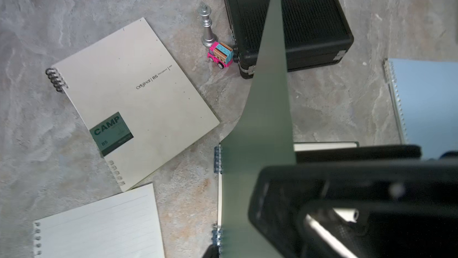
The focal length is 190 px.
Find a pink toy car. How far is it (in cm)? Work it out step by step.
Position in the image: (221, 53)
Endpoints: (215, 62), (227, 46)
Apparent size = √((227 − 215)² + (62 − 46)²) = 20 px
Physical size ≈ 3.7 cm
Depth = focal length × physical size ÷ apparent size = 190 × 3.7 ÷ 20 = 35.1 cm
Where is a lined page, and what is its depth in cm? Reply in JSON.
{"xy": [99, 255], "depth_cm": 27.5}
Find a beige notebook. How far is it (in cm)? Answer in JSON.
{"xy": [145, 113], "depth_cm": 33.2}
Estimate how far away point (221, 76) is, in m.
0.360
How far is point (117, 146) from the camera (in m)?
0.315
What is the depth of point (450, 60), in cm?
41.3
